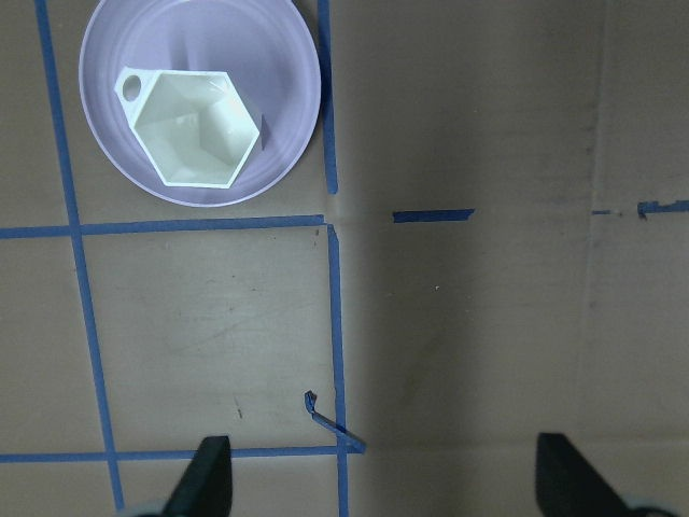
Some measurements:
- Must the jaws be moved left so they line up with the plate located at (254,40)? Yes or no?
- yes
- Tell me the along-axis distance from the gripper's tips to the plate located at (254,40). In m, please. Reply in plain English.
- Along the tool axis, the plate located at (254,40) sits beyond the tool tip by 0.284 m.
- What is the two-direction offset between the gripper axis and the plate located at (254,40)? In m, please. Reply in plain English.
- To center the plate located at (254,40) on the tool axis, the gripper moves 0.091 m left and 0.215 m up.
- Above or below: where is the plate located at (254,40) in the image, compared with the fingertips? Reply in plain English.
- The plate located at (254,40) appears above the fingertips in the image.
